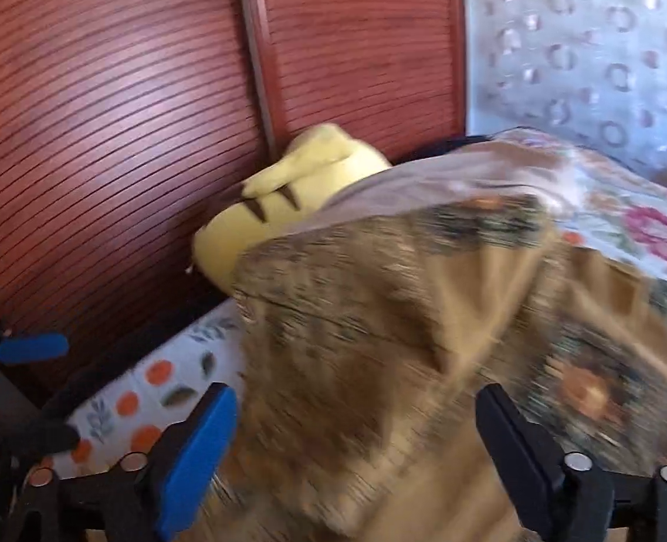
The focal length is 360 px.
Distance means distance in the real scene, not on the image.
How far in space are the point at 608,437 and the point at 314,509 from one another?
0.172m

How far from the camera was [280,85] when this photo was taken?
2.119 feet

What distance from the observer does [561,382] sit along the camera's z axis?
182mm

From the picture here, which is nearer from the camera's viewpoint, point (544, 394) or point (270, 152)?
point (544, 394)

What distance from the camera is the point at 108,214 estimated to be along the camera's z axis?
1.796 feet

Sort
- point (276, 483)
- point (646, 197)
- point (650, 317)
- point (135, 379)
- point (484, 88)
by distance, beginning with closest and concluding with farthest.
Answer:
1. point (276, 483)
2. point (650, 317)
3. point (135, 379)
4. point (646, 197)
5. point (484, 88)

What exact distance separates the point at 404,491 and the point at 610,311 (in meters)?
0.197

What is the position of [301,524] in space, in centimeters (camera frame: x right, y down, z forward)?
(-1.8, 12.7, 15.0)

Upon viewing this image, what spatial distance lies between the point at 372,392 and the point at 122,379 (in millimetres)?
209

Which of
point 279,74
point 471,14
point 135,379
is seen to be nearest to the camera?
point 135,379

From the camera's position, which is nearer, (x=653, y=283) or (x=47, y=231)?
(x=653, y=283)

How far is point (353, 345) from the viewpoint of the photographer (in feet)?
0.681

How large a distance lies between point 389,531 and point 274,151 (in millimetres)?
695

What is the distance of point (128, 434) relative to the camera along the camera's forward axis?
0.213 metres

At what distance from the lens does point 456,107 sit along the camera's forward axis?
40.66 inches

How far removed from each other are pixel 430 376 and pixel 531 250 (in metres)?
0.122

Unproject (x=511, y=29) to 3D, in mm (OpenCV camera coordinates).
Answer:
(878, -1256, 1382)

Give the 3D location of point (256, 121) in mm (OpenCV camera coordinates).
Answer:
(-157, -299, 670)

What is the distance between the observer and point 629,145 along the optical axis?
1.219 metres

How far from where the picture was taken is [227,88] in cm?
60.2

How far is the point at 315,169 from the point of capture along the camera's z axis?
21.99 inches

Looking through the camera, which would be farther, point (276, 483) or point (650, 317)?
point (650, 317)

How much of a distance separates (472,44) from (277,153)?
1607mm
